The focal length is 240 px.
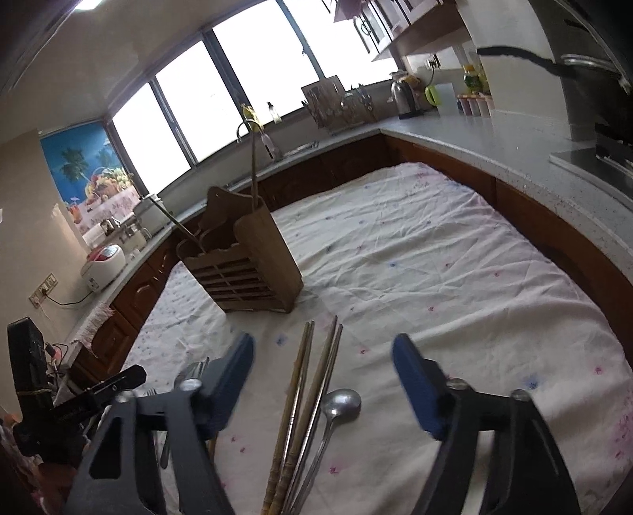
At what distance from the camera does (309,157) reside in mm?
1209

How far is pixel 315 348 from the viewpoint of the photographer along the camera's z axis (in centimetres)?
26.2

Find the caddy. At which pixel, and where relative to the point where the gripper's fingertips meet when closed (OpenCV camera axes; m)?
[253, 273], offset (-0.086, -0.033, 0.168)

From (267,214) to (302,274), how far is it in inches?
4.70

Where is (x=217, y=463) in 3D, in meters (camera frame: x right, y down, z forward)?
(-0.109, 0.200, 0.177)

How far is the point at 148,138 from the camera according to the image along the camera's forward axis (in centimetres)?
163.8

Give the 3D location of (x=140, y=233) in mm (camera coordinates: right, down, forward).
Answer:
(-1299, -273, 1382)

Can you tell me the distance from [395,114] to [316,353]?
5.708ft

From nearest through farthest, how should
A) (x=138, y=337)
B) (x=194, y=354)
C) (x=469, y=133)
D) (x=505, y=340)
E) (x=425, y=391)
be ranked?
(x=425, y=391) → (x=505, y=340) → (x=194, y=354) → (x=138, y=337) → (x=469, y=133)

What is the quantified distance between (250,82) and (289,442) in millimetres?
2205

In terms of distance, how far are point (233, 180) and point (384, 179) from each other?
1.613 meters

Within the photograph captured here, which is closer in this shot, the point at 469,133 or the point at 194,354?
the point at 194,354

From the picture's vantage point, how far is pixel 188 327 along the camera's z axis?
39.9cm

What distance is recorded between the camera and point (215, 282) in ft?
1.110

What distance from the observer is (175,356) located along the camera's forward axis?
13.69 inches

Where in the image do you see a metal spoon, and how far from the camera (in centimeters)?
(341, 401), 19.5 centimeters

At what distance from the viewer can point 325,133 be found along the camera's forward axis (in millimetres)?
1612

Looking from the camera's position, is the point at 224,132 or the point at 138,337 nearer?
the point at 138,337

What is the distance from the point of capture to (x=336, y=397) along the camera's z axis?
20.2 cm
